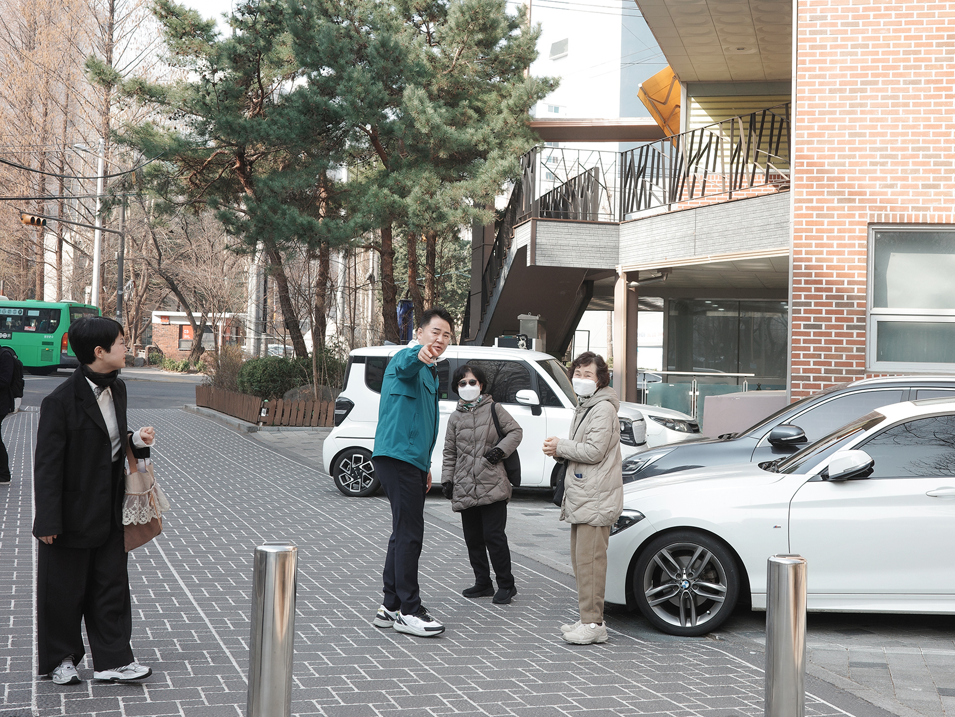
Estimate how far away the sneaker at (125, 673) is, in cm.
620.0
